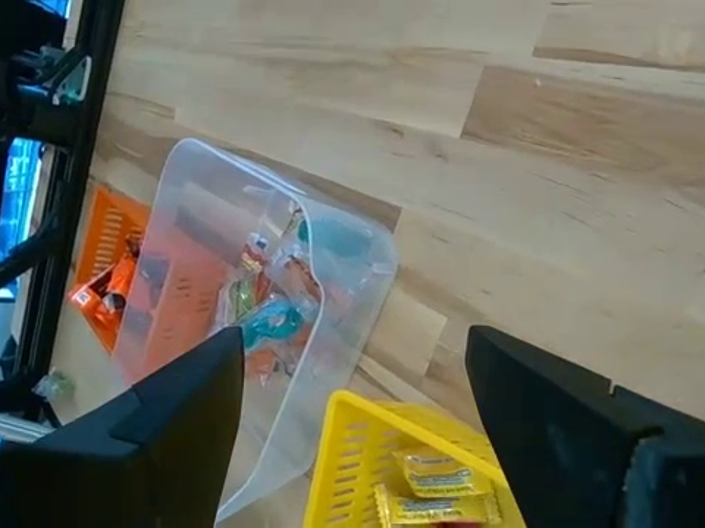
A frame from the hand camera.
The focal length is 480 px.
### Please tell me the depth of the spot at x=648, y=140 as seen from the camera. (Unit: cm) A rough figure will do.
I'd say 20 centimetres.

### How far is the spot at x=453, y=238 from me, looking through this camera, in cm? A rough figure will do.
About 25 centimetres.

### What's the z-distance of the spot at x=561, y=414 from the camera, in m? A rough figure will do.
It's about 0.07 metres away.

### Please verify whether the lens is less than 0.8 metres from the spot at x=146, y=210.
Yes

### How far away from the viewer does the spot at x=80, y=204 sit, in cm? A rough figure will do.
I'd say 57 centimetres.

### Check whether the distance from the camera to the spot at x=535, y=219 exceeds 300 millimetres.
No

